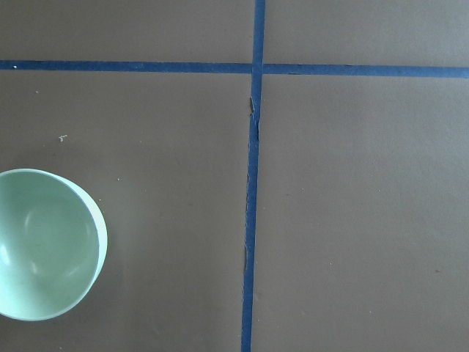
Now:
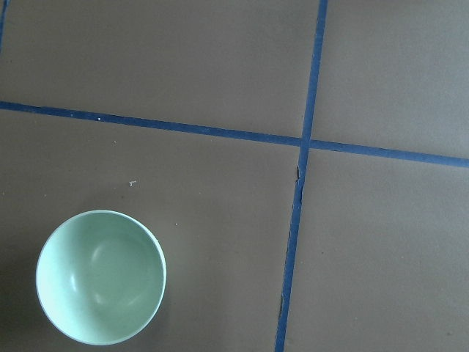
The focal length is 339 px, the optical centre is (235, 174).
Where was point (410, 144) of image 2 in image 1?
[381, 56]
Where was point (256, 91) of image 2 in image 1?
[193, 12]
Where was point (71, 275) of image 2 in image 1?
[1, 247]
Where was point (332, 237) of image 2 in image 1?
[297, 176]
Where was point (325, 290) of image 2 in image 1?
[294, 236]
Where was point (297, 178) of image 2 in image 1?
[252, 112]
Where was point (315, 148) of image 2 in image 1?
[269, 73]
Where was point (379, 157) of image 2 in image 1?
[345, 76]
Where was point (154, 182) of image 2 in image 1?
[87, 134]
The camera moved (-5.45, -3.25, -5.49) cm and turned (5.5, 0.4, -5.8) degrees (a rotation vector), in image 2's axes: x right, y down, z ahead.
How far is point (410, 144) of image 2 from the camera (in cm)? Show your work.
In image 1: (381, 56)
Lens distortion: small
Corrected for the turn = (381, 56) rotated by (-5.5, -0.4, 5.8) degrees = (384, 106)
Shift in y = 106 − 144 = -38 px
Pixels from centre = 106 − 174 = -68 px
Depth = (focal length × move down − pixels from centre × move ahead) / shift = (339 × (-3.25) − (-68) × (-5.49)) / (-38) = (-1101.75 − 373.32) / (-38) = -1475.07 / (-38) = 38.8 cm
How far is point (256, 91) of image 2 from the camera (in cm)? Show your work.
In image 1: (193, 12)
Lens distortion: small
Corrected for the turn = (193, 12) rotated by (-5.5, -0.4, 5.8) degrees = (207, 47)
Shift in x = 207 − 256 = -49 px
Pixels from centre = 207 − 235 = -28 px
Depth = (focal length × move right − pixels from centre × move ahead) / shift = (339 × (-5.45) − (-28) × (-5.49)) / (-49) = (-1847.55 − 153.72) / (-49) = -2001.27 / (-49) = 40.8 cm
